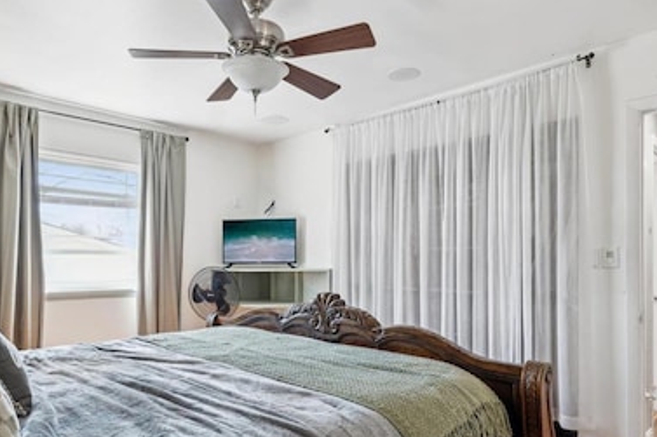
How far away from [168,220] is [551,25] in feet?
10.8

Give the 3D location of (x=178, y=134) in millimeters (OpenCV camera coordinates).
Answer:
(-1468, -789, 4517)

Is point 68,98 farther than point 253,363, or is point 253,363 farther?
point 68,98

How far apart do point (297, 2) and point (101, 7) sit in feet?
3.26

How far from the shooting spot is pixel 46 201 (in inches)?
146

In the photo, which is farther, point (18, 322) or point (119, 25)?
point (18, 322)

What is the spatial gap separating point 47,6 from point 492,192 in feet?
9.41

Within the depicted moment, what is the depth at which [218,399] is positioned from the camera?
1.31 metres

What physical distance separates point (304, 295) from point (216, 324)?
171cm

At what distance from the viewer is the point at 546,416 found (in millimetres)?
1587

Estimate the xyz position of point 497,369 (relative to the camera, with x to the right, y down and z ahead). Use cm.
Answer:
(61, 56, 171)

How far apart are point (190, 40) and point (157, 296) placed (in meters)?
2.33

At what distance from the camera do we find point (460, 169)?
11.6ft

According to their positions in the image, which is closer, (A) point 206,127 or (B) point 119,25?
(B) point 119,25

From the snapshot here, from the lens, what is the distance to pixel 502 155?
3339 mm

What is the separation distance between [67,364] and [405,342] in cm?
142

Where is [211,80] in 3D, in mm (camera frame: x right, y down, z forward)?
(-852, -967, 3410)

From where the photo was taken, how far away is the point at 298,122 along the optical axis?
14.7 feet

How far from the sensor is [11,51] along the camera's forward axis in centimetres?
283

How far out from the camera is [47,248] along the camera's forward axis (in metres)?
3.68

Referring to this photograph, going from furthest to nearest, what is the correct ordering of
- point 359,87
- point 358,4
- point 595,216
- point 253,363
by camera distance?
point 359,87, point 595,216, point 358,4, point 253,363

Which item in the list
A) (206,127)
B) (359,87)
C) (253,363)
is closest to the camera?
(253,363)

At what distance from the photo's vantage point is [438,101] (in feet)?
12.4
